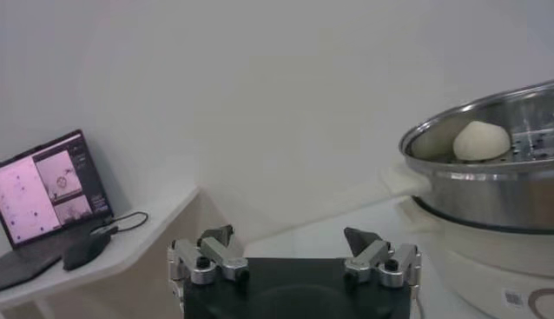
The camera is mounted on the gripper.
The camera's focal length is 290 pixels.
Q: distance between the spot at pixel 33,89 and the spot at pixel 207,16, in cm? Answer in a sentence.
Measured point to point, the spot at pixel 33,89 and the spot at pixel 207,16 are 52 cm apart.
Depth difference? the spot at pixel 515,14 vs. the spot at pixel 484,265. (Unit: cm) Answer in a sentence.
Relative to the spot at pixel 484,265, the spot at pixel 515,14 is further back by 26 cm.
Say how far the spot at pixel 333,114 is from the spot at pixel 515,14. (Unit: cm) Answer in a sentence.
The spot at pixel 515,14 lies at a distance from the spot at pixel 333,114 of about 42 cm.
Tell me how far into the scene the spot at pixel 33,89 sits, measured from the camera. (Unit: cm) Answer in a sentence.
The z-distance from the camera to the spot at pixel 33,89 is 77 cm.
